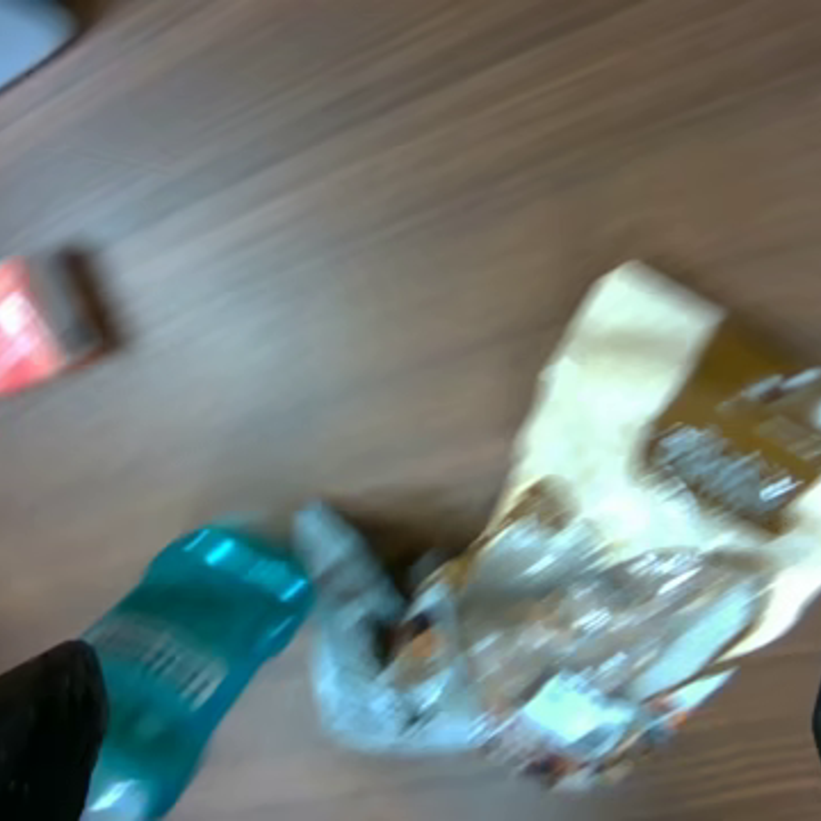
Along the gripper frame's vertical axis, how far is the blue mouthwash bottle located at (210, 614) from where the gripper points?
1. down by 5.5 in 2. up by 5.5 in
1

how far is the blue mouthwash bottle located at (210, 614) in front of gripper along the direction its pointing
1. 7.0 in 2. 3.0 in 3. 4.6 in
1

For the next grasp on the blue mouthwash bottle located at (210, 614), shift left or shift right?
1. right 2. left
2

